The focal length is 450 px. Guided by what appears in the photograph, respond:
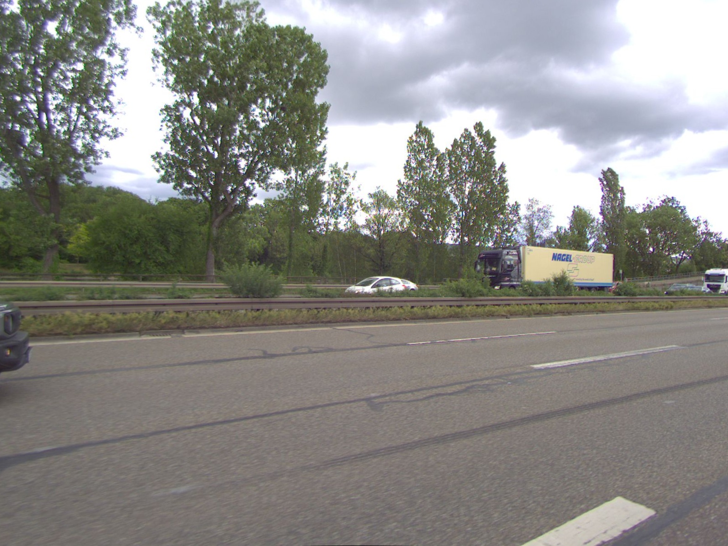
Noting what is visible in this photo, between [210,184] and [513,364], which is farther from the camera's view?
[210,184]

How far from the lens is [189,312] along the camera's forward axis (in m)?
11.4

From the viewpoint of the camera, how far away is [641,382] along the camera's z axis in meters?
6.46

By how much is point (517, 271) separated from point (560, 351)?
2613 centimetres

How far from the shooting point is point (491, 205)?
177 ft

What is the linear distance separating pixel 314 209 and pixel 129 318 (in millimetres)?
31298

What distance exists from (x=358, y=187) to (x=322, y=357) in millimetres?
40011

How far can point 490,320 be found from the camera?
1578 cm

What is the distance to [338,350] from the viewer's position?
8762 millimetres

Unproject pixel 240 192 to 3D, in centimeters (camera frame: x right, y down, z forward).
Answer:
(-964, -605, 3490)

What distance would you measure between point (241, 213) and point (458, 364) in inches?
1337

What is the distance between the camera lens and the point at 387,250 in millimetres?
48121

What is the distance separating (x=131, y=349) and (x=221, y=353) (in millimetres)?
1662

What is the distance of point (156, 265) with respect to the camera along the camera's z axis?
3533cm

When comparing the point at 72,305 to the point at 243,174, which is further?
the point at 243,174

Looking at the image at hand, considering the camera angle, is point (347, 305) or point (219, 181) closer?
point (347, 305)

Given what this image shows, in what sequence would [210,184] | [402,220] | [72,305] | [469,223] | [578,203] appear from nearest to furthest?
1. [72,305]
2. [210,184]
3. [402,220]
4. [469,223]
5. [578,203]

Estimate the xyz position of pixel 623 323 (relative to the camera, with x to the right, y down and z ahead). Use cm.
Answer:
(899, 168, 1560)

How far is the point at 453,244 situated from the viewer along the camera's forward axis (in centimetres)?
5572

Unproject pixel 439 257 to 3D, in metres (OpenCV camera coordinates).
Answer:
(10.29, -2.08, 61.29)

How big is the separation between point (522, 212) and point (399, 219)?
28.3 m

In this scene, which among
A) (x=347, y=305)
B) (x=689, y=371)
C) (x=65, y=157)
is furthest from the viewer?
(x=65, y=157)

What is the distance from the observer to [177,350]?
8.32 metres
